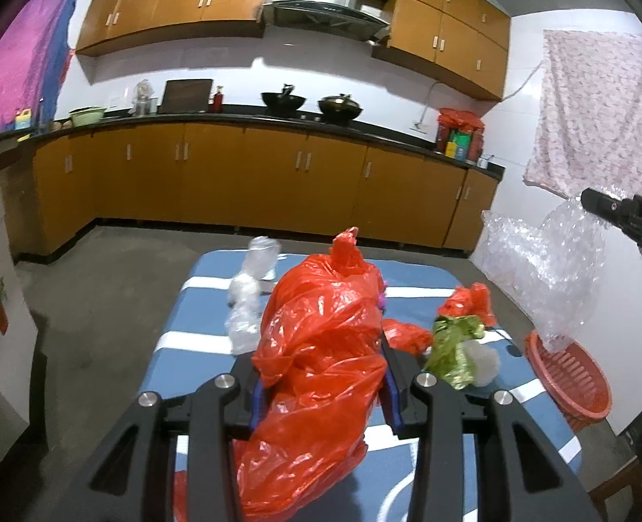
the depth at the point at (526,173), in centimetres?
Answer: 137.0 cm
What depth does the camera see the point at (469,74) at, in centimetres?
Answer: 139.7 cm
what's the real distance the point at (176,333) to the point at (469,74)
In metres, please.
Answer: 2.292 m
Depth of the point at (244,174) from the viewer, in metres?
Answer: 1.457 m
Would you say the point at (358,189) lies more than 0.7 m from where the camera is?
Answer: yes
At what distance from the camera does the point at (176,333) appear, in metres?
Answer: 0.288 m
